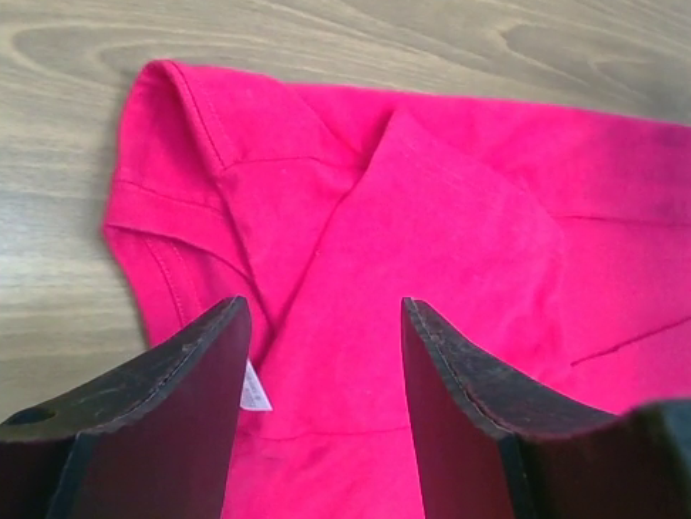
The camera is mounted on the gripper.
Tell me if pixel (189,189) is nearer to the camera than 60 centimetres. Yes
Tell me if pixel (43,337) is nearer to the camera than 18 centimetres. No
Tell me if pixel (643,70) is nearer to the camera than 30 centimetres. No
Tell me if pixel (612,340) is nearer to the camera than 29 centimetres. No
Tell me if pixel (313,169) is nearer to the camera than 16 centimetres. No
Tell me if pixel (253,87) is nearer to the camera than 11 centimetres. No
